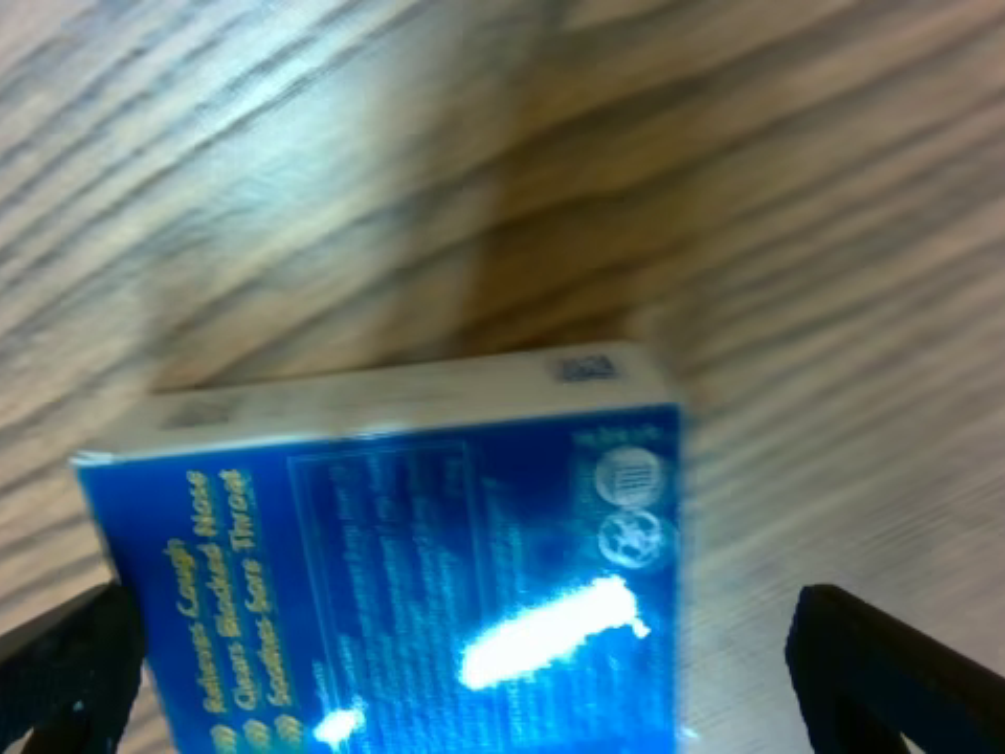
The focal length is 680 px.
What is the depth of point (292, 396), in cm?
10.3
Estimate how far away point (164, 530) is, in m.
0.089
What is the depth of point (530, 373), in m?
0.101
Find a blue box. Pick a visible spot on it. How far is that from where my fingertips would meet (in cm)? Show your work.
Where the fingertips would meet: at (455, 623), depth ≈ 9.5 cm
Blue box: at (394, 541), depth ≈ 9.0 cm
Ahead = object depth − fingertip depth = 9.0 − 9.5 = -0.5 cm
Right of the fingertips ≈ -0.8 cm
Down from the fingertips ≈ -1.3 cm
Total distance = √(ahead² + right² + down²) = √((-0.5)² + (-0.8)² + (-1.3)²) = 1.6 cm
